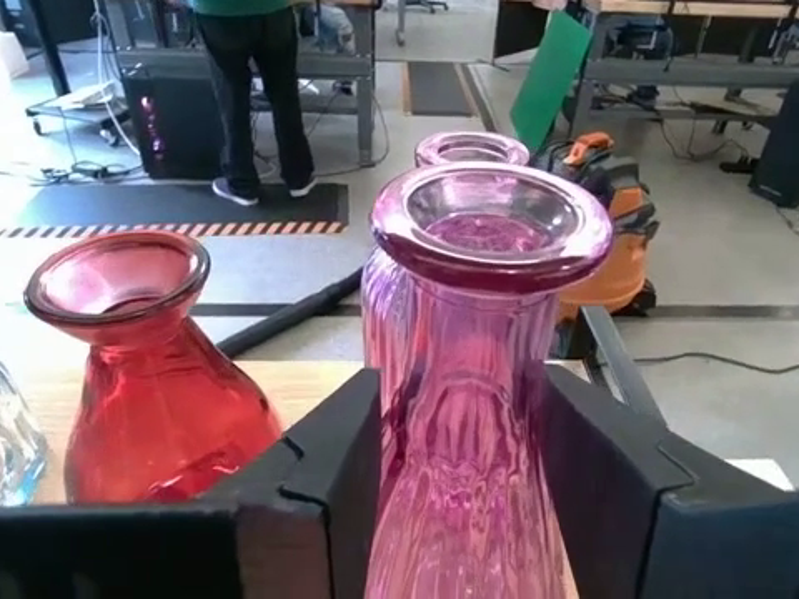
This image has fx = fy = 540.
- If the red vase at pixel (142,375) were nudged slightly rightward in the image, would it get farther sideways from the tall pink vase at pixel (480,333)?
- No
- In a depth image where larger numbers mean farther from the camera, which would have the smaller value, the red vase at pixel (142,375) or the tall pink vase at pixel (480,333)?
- The tall pink vase
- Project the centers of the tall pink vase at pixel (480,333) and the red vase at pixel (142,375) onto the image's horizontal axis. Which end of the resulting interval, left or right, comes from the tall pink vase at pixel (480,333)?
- Right
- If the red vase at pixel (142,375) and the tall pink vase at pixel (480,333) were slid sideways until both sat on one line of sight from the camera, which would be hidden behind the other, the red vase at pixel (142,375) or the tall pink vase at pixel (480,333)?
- The red vase
